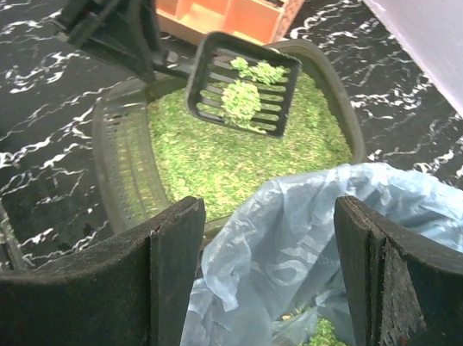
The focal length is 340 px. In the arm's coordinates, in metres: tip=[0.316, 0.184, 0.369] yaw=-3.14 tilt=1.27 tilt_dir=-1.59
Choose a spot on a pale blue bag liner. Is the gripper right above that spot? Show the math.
Pale blue bag liner: pixel (271, 267)
Going straight down, the gripper lands at: (250, 231)
Offset right in the picture: about 0.023 m
Offset up in the picture: about -0.017 m
Picture right, in the arm's axes = (cos(yaw), sin(yaw)) = (cos(-3.14), sin(-3.14)) = (-1.000, -0.002)
Picture up, in the arm's axes = (-sin(yaw), cos(yaw)) = (0.002, -1.000)
Move = offset right * picture right + offset up * picture up = 0.023 * (-1.000, -0.002) + (-0.017) * (0.002, -1.000) = (-0.023, 0.017) m
New position = tip + move = (0.316, 0.184) + (-0.023, 0.017) = (0.293, 0.201) m
Distance to move = sqrt((-0.023)^2 + 0.017^2) = 0.029 m
Lined up (within 0.02 m)? 0.029 >= 0.02, so no
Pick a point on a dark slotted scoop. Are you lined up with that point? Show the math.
Dark slotted scoop: pixel (219, 48)
Going straight down, the gripper lands at: (250, 231)
Offset right in the picture: about -0.036 m
Offset up in the picture: about 0.217 m
Picture right, in the arm's axes = (cos(yaw), sin(yaw)) = (cos(-3.14), sin(-3.14)) = (-1.000, -0.002)
Picture up, in the arm's axes = (-sin(yaw), cos(yaw)) = (0.002, -1.000)
Move = offset right * picture right + offset up * picture up = -0.036 * (-1.000, -0.002) + 0.217 * (0.002, -1.000) = (0.036, -0.217) m
New position = tip + move = (0.316, 0.184) + (0.036, -0.217) = (0.352, -0.033) m
Distance to move = sqrt(0.036^2 + (-0.217)^2) = 0.220 m
Lined up (within 0.02 m)? 0.220 >= 0.02, so no
